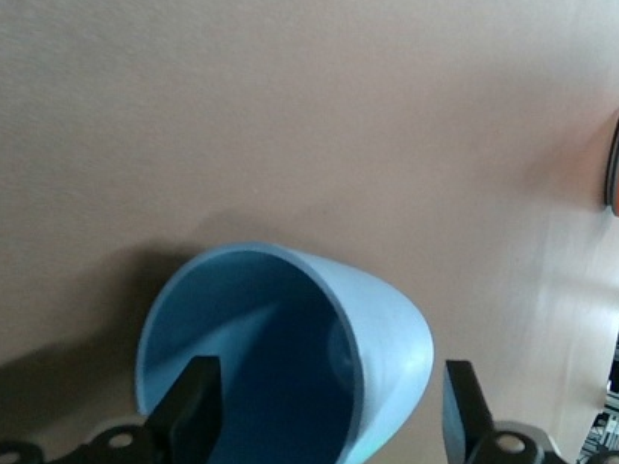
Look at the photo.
Operator: need distance the spot at 419,223 to the spot at 519,252
(1) 91 cm
(2) 22 cm
(3) 45 cm
(4) 185 cm
Robot: (2) 22 cm
Operator: Which of the spot at 121,163 and the spot at 394,217 is at the greater distance from the camera?
(1) the spot at 394,217
(2) the spot at 121,163
Robot: (1) the spot at 394,217
Operator: For this image, determine the depth of the spot at 249,217.
(1) 11 cm
(2) 15 cm
(3) 22 cm
(4) 7 cm
Robot: (3) 22 cm
Operator: Estimate the distance from the camera to the spot at 14,339.
(1) 8 cm
(2) 31 cm
(3) 4 cm
(4) 16 cm
Robot: (4) 16 cm
Operator: Judge whether the spot at 419,223 lies more than 60 cm away from the camera.
(1) Yes
(2) No
Robot: (2) No
Operator: Verify: the spot at 519,252 has smaller depth from the camera than the spot at 452,20.
(1) No
(2) Yes
Robot: (1) No
